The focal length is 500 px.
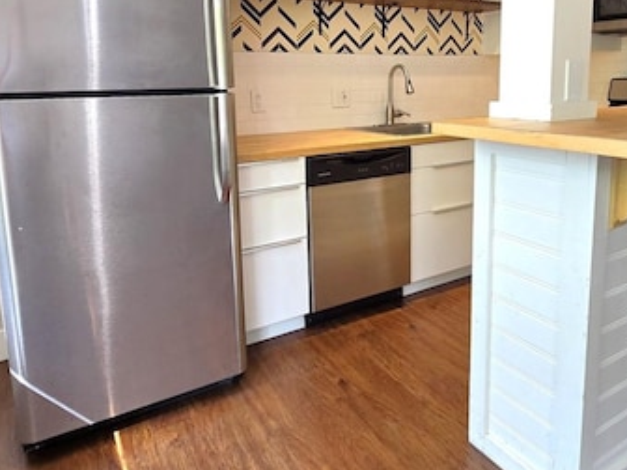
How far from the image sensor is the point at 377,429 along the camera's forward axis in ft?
5.84

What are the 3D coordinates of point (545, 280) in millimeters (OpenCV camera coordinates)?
(616, 110, 1308)

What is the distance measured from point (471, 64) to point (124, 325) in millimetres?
2704

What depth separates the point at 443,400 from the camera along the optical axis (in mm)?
1905

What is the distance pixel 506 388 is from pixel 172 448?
1077 millimetres

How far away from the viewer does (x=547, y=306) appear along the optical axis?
1.32m

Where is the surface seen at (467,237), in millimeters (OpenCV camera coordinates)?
(872, -4, 2775)

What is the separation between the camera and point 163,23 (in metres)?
1.53

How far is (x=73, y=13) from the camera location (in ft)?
4.66

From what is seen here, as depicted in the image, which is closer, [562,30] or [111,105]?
[562,30]

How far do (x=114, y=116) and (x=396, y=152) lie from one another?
1.33m

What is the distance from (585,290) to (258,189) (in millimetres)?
1333

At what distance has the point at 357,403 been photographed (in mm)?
1920

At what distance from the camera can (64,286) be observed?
5.36ft

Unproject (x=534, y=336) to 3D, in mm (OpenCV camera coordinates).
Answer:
(613, 267, 1392)

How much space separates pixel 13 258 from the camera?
155cm

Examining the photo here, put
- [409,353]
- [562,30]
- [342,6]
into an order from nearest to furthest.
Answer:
[562,30]
[409,353]
[342,6]

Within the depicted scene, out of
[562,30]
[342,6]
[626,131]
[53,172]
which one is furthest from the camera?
[342,6]

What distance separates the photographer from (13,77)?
55.3 inches

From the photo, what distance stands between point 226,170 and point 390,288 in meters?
1.21

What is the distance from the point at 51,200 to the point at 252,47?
141 cm

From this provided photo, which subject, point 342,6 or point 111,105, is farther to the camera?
point 342,6

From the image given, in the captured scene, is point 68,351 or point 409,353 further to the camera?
point 409,353
